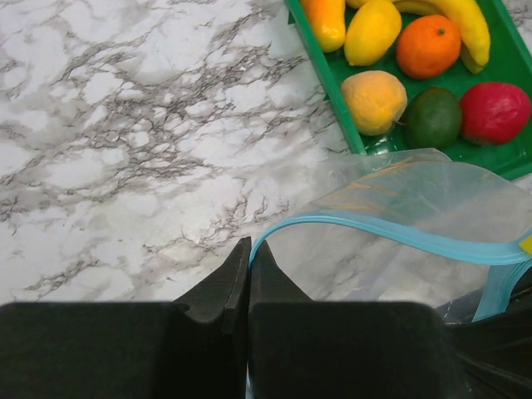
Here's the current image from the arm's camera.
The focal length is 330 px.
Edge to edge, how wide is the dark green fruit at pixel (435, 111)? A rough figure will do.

Around 6 centimeters

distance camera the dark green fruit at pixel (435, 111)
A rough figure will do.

Around 38 centimeters

